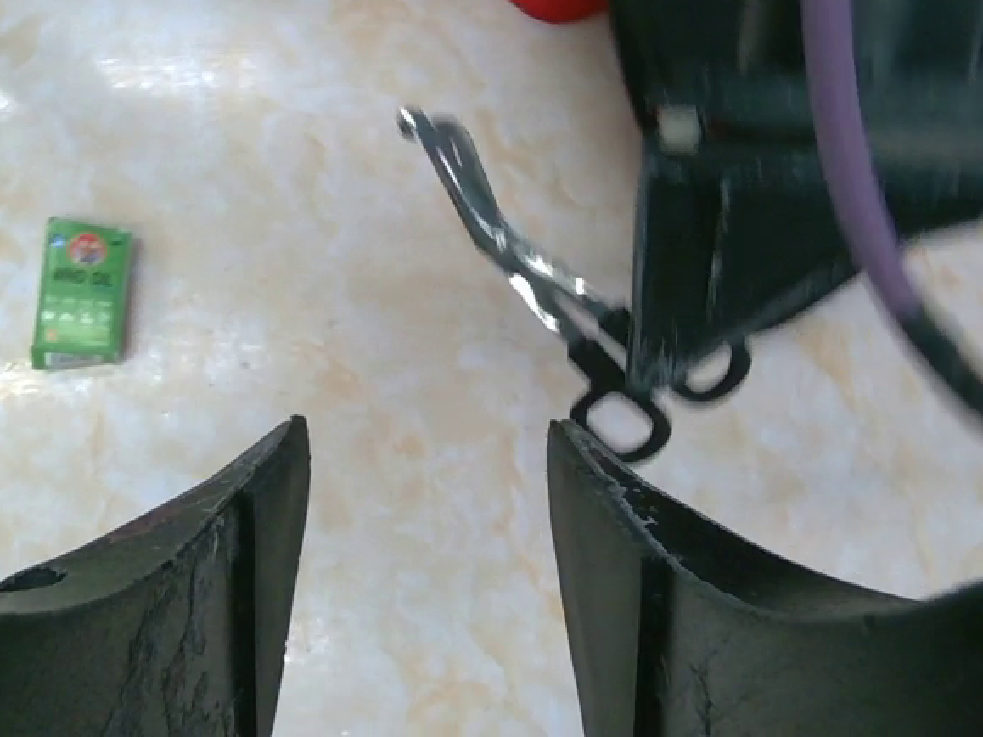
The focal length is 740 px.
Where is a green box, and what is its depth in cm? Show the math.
Location: (78, 338)
Edges: (75, 367), (93, 225)
Size in pixels = sqrt((93 - 75)^2 + (367 - 225)^2) = 143 px
Actual size ≈ 6.4 cm
Depth = focal length * actual size / size in pixels = 740 * 6.4 / 143 = 33.1 cm
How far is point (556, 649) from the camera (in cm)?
36.8
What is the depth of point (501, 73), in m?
0.39
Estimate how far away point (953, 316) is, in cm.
43.8
